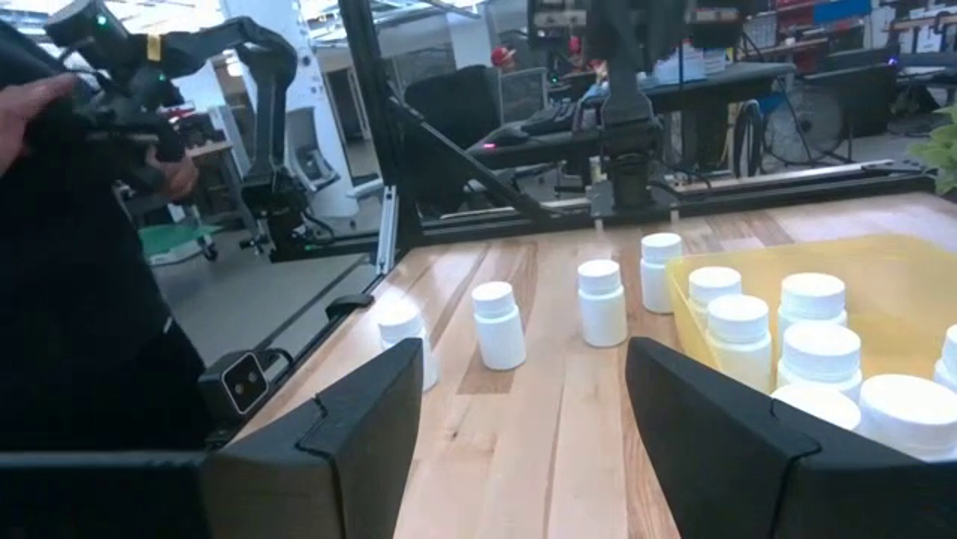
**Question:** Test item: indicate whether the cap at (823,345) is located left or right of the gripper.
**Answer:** Right.

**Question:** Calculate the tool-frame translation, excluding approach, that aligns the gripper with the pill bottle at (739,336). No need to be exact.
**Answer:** Right 155 mm and down 92 mm.

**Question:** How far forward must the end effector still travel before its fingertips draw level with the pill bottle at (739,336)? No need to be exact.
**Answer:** ~182 mm.

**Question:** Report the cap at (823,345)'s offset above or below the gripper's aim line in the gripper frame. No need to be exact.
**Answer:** Down 74 mm.

